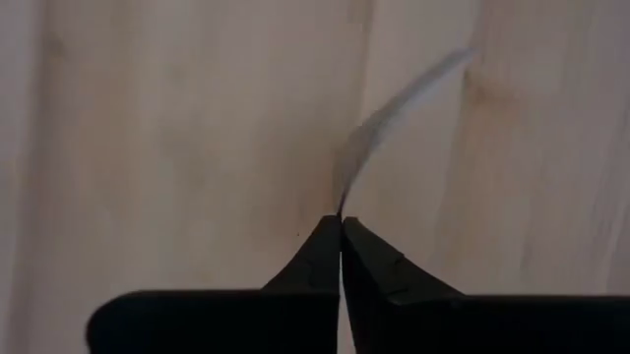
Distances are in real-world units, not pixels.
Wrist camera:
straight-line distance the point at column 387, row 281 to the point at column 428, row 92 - 11 cm.
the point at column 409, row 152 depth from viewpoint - 15 cm.
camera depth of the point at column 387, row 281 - 6 cm.
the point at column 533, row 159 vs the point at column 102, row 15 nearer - The point at column 102, row 15.
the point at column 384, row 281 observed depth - 6 cm.
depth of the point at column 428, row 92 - 15 cm.
